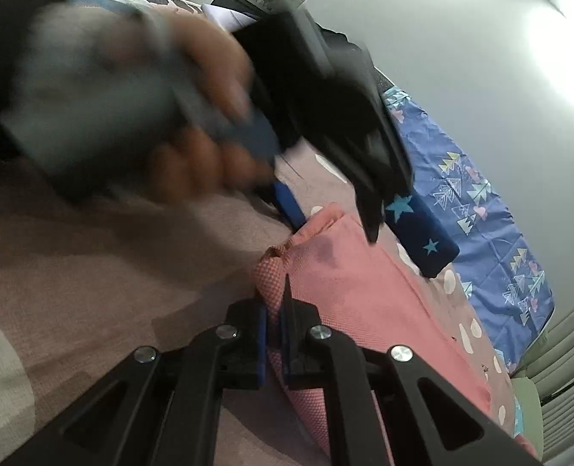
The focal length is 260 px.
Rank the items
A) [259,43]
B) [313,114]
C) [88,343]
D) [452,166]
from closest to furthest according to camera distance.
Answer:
[88,343] < [259,43] < [313,114] < [452,166]

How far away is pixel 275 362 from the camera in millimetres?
117

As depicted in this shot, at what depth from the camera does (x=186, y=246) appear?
0.447 feet

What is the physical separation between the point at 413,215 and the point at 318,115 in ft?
1.212

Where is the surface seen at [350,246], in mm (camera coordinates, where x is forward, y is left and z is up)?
(255, -63, -14)

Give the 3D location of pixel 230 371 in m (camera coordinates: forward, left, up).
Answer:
(0.070, 0.016, -0.042)

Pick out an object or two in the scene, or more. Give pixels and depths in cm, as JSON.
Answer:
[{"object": "pink garment", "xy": [359, 296], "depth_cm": 21.0}]

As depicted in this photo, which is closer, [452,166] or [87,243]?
[87,243]

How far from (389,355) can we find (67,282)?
12.4 cm

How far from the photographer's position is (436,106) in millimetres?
1073

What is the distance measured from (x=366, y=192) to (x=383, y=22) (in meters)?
1.643

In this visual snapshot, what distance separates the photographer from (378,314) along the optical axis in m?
0.215

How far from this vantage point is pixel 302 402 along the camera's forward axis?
10.2cm

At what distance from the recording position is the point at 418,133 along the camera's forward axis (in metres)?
1.025

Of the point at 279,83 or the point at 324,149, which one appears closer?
the point at 279,83

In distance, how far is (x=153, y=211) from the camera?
134 millimetres

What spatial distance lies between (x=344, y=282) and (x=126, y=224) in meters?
0.164

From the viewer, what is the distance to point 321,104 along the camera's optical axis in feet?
0.362
